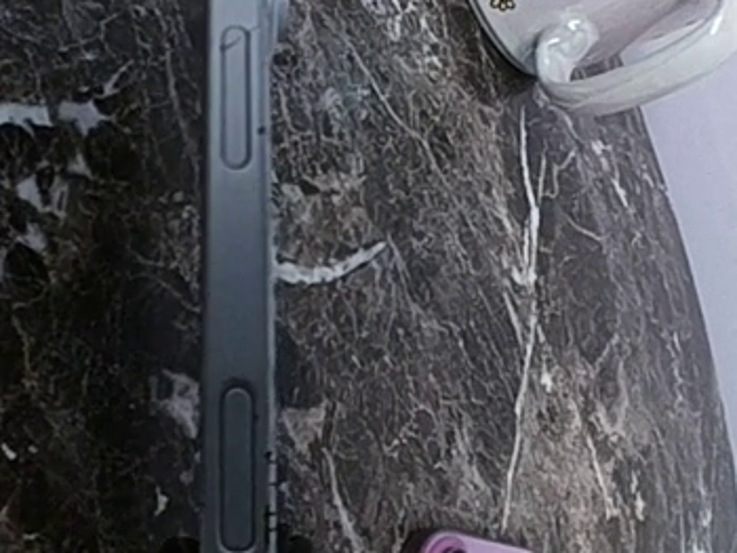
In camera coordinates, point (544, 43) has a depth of 27 cm.
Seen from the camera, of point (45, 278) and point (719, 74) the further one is point (719, 74).
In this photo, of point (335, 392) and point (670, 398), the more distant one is point (670, 398).
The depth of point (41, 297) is 13 cm.
